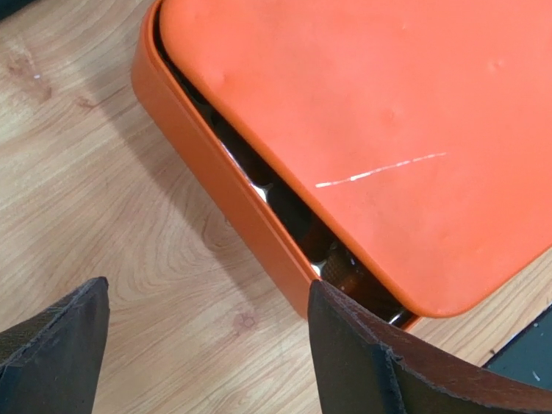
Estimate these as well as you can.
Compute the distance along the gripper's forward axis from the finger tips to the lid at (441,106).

About 3.5 inches

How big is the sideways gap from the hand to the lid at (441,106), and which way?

Right 3.8 inches

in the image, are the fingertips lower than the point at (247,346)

No

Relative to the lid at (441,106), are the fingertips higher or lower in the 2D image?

Lower

